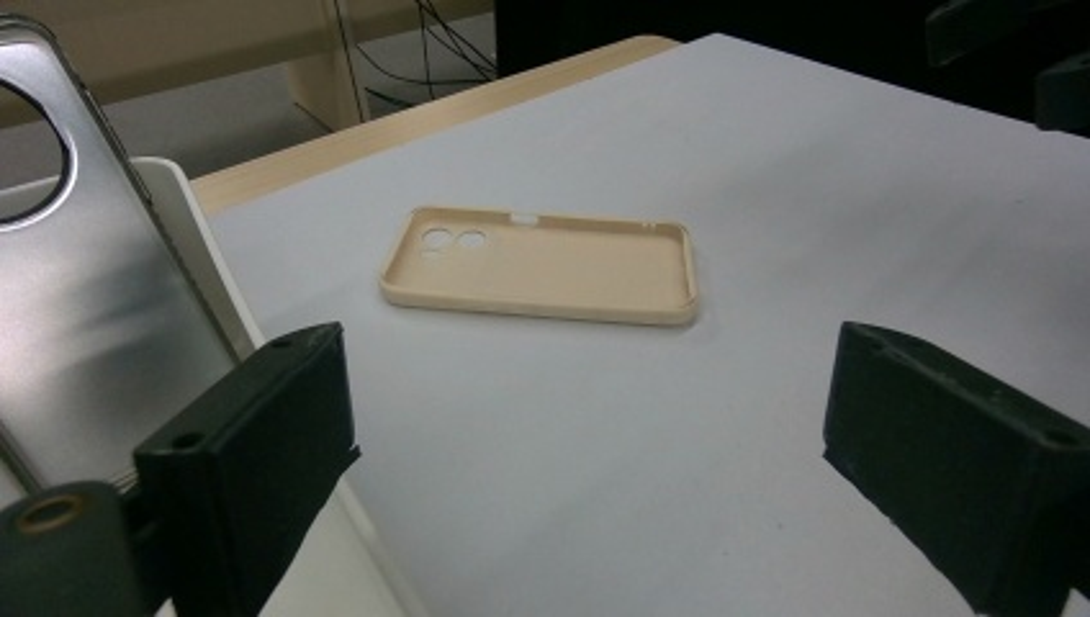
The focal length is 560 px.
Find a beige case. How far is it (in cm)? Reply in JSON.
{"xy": [479, 260], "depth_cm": 32.1}
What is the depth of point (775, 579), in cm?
19.4
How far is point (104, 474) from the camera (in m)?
0.22
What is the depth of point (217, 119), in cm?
198.2
